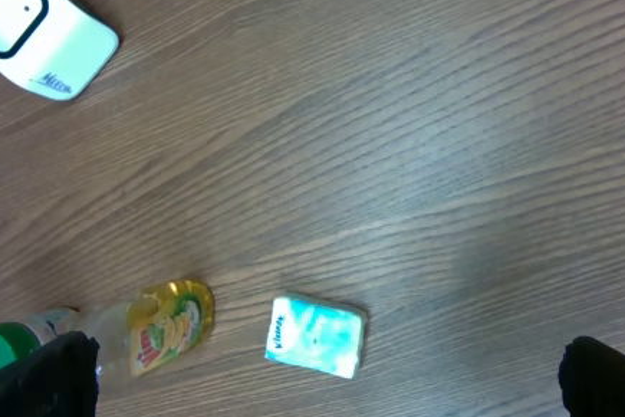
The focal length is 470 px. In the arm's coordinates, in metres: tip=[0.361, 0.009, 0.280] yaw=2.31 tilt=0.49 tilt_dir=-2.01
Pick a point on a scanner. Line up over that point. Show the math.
Scanner: at (16, 10)
Where the gripper would land: (415, 240)
Gap right in the picture ≈ -0.329 m
Gap up in the picture ≈ 0.191 m
Picture right, in the arm's axes = (cos(yaw), sin(yaw)) = (cos(2.31), sin(2.31)) = (-0.674, 0.739)
Picture up, in the arm's axes = (-sin(yaw), cos(yaw)) = (-0.739, -0.674)
Move = gap right × picture right + gap up × picture up = -0.329 × (-0.674, 0.739) + 0.191 × (-0.739, -0.674) = (0.081, -0.372) m
Goal = tip + move = (0.361, 0.009) + (0.081, -0.372) = (0.442, -0.363) m
Distance to move = √(0.081² + (-0.372)²) = 0.381 m
Lined up already (within 0.02 m)? 0.381 ≥ 0.02, so no
